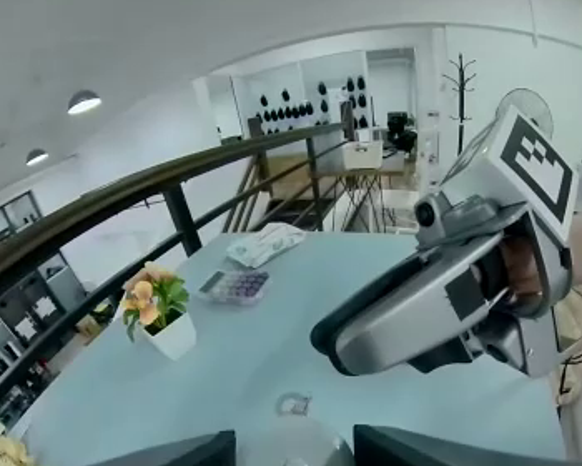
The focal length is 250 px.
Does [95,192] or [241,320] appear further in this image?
[95,192]

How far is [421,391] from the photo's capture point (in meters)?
0.238

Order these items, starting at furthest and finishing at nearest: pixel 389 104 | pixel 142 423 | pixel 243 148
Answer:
pixel 389 104, pixel 243 148, pixel 142 423

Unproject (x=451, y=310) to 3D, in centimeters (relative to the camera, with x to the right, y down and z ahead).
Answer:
(7.5, 3.2, 10.1)

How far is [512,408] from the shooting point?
0.605 ft

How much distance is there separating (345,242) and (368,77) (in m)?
4.801

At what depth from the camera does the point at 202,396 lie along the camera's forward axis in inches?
10.86

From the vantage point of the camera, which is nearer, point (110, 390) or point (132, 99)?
point (110, 390)

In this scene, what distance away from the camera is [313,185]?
6.227 feet

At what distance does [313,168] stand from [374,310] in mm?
1782

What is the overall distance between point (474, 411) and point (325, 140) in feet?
12.199

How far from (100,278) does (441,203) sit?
6241 mm

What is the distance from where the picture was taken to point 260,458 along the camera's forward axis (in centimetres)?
6.9

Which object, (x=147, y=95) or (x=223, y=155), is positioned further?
(x=147, y=95)

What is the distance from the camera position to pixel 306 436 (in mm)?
74

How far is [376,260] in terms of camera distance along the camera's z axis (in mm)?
535

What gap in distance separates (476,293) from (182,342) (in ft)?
1.261

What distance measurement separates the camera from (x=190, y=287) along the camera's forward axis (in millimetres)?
550

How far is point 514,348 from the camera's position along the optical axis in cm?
10.9

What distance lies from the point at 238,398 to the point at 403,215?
2.073 metres

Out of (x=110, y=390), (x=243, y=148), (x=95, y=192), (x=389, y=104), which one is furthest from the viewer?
(x=389, y=104)

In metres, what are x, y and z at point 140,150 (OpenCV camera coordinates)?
(-2.731, -1.643, 4.371)

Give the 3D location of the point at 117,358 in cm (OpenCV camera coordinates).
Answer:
(-32.3, 21.1, 36.4)
